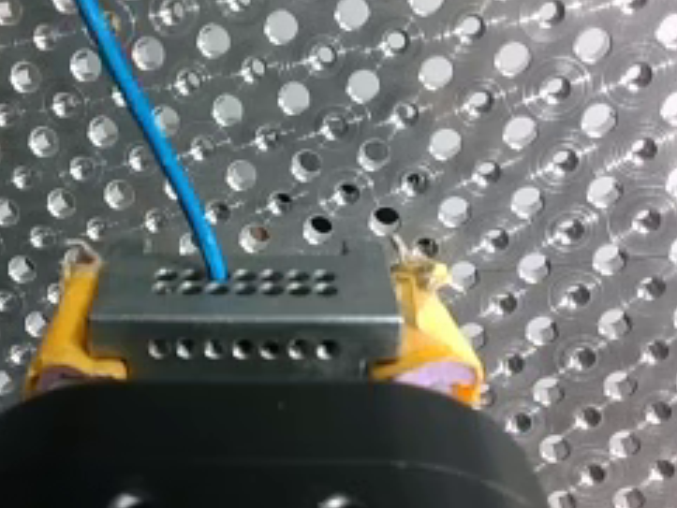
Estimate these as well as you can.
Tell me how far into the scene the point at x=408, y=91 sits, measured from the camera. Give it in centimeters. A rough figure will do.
Estimated at 24 centimeters.
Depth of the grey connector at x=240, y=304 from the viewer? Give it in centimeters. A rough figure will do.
11 centimeters, roughly.
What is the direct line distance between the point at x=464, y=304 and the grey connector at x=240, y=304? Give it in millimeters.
Estimated: 151 millimeters.
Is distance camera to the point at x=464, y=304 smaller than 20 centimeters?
no
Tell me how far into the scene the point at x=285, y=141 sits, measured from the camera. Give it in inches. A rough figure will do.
Depth: 10 inches.
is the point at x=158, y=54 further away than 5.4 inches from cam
yes
